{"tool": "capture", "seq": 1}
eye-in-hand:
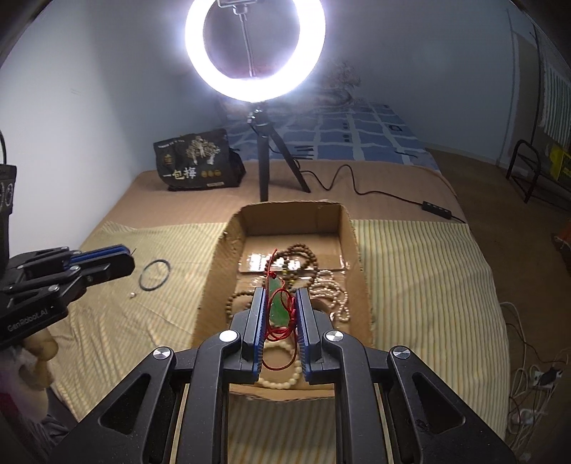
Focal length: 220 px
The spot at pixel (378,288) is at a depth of 0.272 m.
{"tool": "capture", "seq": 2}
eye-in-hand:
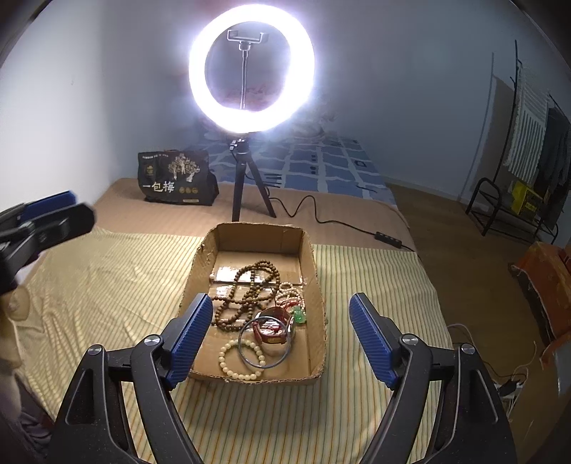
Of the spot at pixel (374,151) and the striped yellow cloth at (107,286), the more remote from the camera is the spot at pixel (374,151).
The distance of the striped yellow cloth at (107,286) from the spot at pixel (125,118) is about 0.651 m.
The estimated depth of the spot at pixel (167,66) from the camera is 0.677 m.
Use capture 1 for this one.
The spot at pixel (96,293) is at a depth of 0.322 m.
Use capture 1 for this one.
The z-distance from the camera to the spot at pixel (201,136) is 0.443 m.
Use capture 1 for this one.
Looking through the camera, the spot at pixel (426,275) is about 0.268 m away.
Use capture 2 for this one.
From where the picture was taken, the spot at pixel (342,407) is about 0.203 m away.
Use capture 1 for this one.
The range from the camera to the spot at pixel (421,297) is 0.247 m.
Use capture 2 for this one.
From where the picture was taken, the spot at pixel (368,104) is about 1.290 m away.
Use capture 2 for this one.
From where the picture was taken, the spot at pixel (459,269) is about 0.880 m away.
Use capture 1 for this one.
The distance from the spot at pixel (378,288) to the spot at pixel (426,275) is 0.082 m.
